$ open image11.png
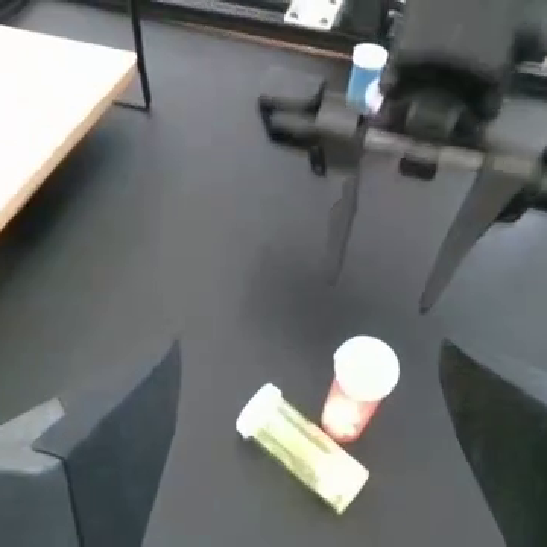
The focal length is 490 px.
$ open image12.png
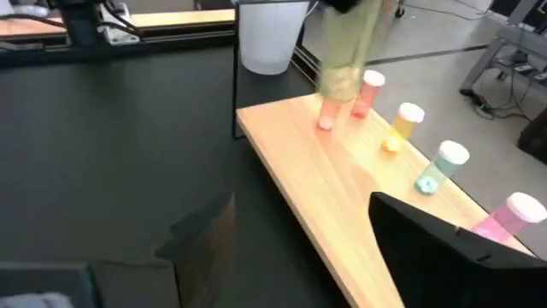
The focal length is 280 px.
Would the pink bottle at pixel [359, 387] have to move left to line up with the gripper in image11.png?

Yes

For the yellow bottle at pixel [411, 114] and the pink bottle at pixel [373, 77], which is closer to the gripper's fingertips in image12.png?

yellow bottle

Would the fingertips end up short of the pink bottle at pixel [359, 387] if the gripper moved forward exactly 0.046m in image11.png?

Yes

